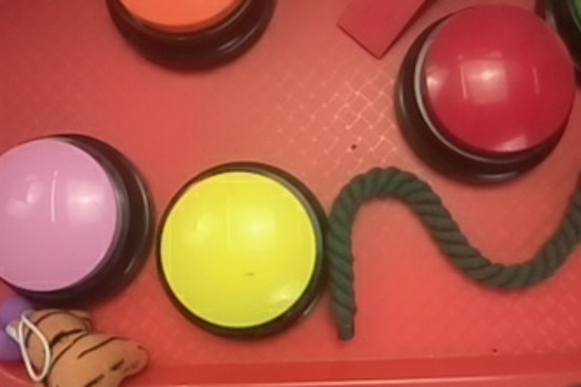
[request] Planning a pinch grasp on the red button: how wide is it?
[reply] 75 mm
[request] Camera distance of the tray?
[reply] 296 mm
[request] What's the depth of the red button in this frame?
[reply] 261 mm
